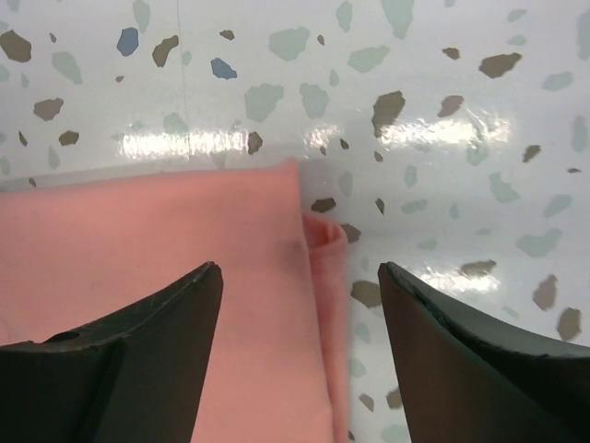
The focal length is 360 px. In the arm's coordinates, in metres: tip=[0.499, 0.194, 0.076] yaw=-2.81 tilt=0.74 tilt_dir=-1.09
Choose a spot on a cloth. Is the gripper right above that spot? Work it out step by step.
Cloth: pixel (88, 248)
Where the gripper would land: (308, 254)
Error right in the picture: about -0.123 m
Error up in the picture: about -0.002 m
Picture right, in the arm's axes = (cos(yaw), sin(yaw)) = (cos(-2.81), sin(-2.81)) = (-0.946, -0.326)
Picture up, in the arm's axes = (-sin(yaw), cos(yaw)) = (0.326, -0.946)
Move = error right * picture right + error up * picture up = -0.123 * (-0.946, -0.326) + (-0.002) * (0.326, -0.946) = (0.116, 0.042) m
New position = tip + move = (0.499, 0.194) + (0.116, 0.042) = (0.615, 0.236) m
Length of the move = sqrt(0.116^2 + 0.042^2) = 0.123 m
Lined up (within 0.02 m)? 0.123 >= 0.02, so no
